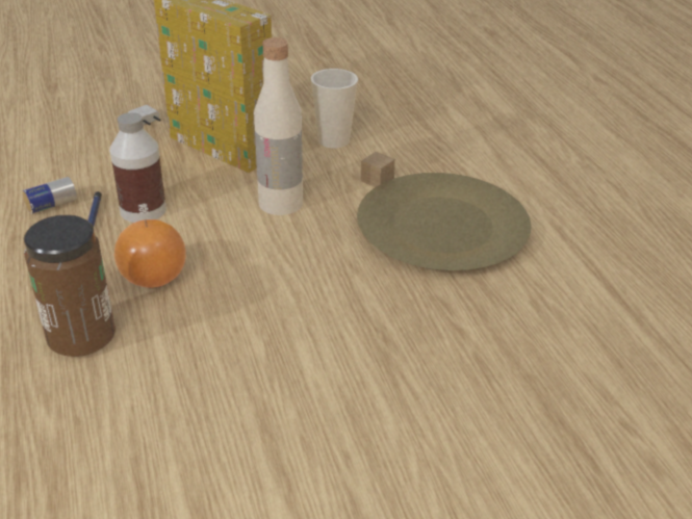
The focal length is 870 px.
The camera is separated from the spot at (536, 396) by 90.8cm.
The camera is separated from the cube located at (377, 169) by 121.2cm.
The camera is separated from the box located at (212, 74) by 120.3cm.
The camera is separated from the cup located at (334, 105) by 126.9cm.
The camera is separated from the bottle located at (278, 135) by 110.0cm.
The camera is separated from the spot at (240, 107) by 119.9cm.
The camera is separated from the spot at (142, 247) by 99.6cm.
